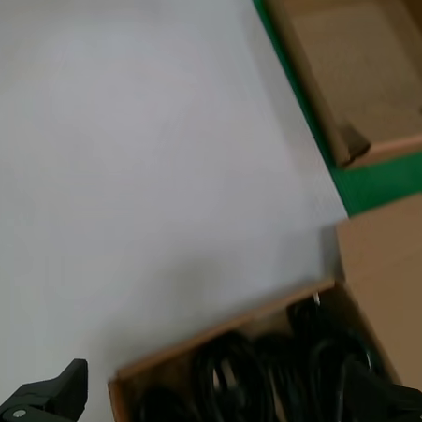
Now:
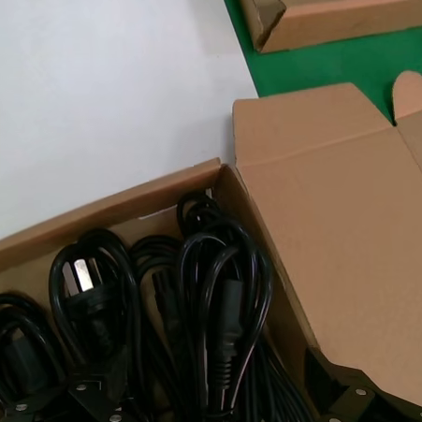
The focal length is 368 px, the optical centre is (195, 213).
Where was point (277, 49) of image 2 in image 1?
[356, 166]
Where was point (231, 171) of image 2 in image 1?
[341, 286]
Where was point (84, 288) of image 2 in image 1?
[229, 388]
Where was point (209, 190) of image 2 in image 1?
[316, 295]
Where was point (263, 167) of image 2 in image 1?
[365, 281]
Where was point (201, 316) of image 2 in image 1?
[334, 413]
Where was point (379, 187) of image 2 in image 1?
out of view
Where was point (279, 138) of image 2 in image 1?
[373, 252]
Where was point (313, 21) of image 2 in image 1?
[391, 150]
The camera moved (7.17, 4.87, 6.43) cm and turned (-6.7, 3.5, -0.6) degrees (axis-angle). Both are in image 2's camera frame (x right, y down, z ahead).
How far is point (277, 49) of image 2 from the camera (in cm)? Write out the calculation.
Same point in image 1: (356, 166)
Lens distortion: small
With the camera's turn undone = (356, 166) rotated by (6.7, -3.5, 0.6) degrees = (334, 125)
Disparity in y = 125 - 49 = 76 px
Pixels from centre = 125 - 213 = -88 px
Depth = (focal length * move down - pixels from centre * move ahead) / disparity = (368 * 4.87 - (-88) * 6.43) / 76 = (1792.16 - (-565.84)) / 76 = 2358 / 76 = 31.0 cm
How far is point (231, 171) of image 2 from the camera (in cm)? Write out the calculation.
Same point in image 1: (341, 286)
Lens distortion: small
With the camera's turn undone = (341, 286) rotated by (6.7, -3.5, 0.6) degrees = (313, 242)
Disparity in x = 313 - 231 = 82 px
Pixels from centre = 313 - 195 = 118 px
Depth = (focal length * move right - pixels from centre * move ahead) / disparity = (368 * 7.17 - 118 * 6.43) / 82 = (2638.56 - 758.74) / 82 = 1879.82 / 82 = 22.9 cm
